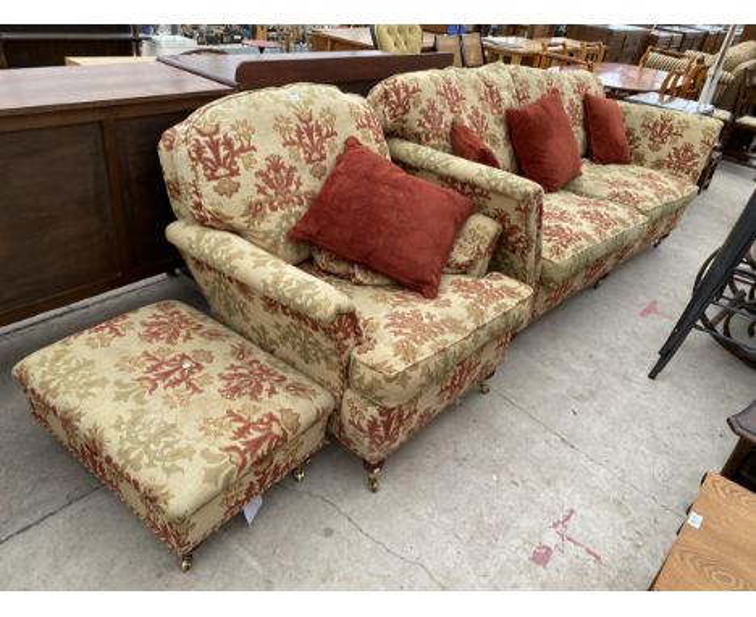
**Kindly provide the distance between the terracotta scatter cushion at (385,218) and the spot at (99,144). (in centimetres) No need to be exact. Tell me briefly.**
distance from the terracotta scatter cushion at (385,218) to the spot at (99,144) is roughly 77 cm

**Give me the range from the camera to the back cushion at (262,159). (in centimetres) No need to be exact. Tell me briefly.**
From the viewpoint of this photo, the back cushion at (262,159) is 197 cm away.

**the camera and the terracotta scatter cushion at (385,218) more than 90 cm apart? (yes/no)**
Yes.

